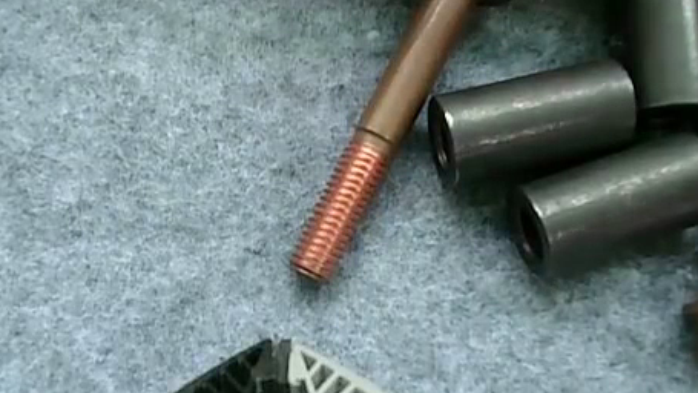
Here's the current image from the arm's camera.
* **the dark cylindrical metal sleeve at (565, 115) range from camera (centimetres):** 11.6
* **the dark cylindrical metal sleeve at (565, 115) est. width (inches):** 0.6
